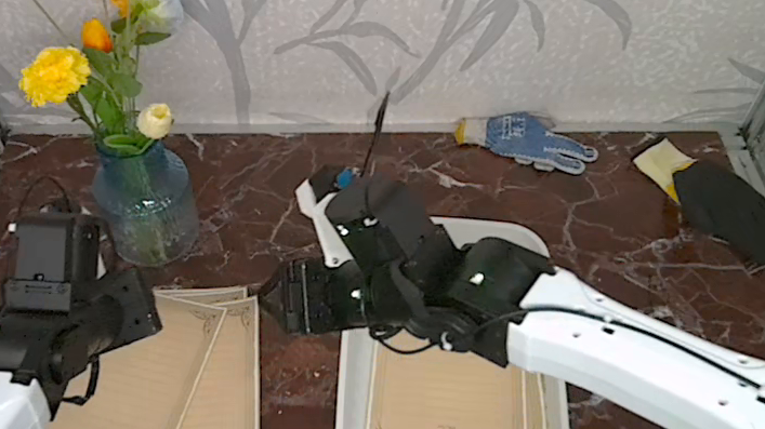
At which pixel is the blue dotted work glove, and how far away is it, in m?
(513, 135), 1.203 m
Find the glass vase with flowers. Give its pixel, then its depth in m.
(148, 208), 1.000 m
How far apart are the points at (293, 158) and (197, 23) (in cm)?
24.2
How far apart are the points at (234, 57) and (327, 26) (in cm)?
14.8
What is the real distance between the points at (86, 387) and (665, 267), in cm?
77.0
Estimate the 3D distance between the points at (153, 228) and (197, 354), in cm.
17.9
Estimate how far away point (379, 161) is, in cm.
119.7
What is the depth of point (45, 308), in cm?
60.5
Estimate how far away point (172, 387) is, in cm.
95.8
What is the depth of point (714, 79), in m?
1.21
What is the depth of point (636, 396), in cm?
50.9
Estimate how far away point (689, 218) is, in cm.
111.2
